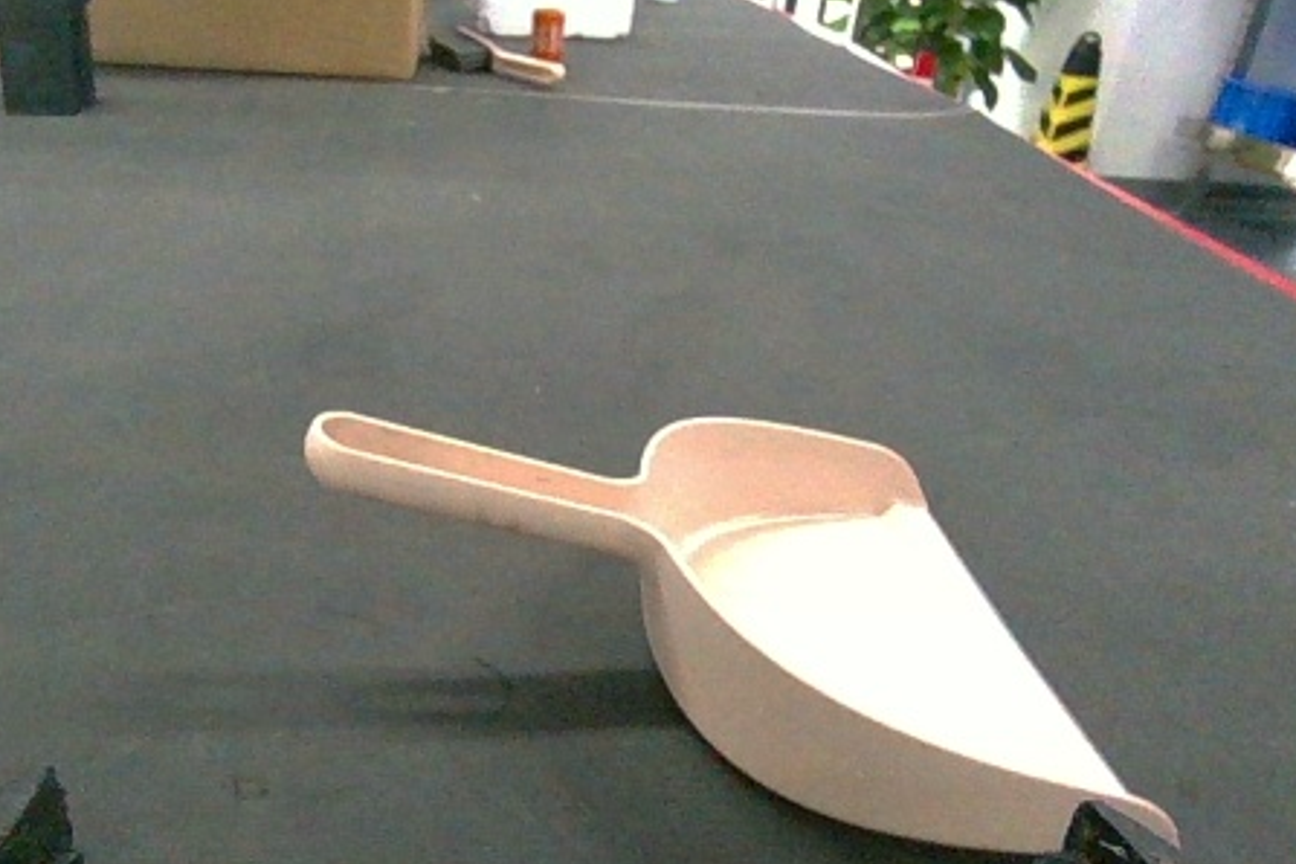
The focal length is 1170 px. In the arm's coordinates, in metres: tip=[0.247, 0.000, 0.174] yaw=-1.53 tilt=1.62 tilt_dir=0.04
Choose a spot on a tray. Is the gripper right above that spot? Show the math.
Tray: pixel (801, 613)
Spot straight below the gripper: below the image
Offset right in the image: about 0.126 m
Offset up in the image: about 0.330 m
Image right, in the arm's axes = (cos(yaw), sin(yaw)) = (cos(-1.53), sin(-1.53)) = (0.041, -0.999)
Image up, in the arm's axes = (-sin(yaw), cos(yaw)) = (0.999, 0.041)
Move = offset right * image right + offset up * image up = 0.126 * (0.041, -0.999) + 0.330 * (0.999, 0.041) = (0.335, -0.112) m
Target = tip + move = (0.247, 0.000) + (0.335, -0.112) = (0.582, -0.112) m
Distance to move = sqrt(0.335^2 + (-0.112)^2) = 0.353 m
Lined up (within 0.02 m)? 0.353 >= 0.02, so no
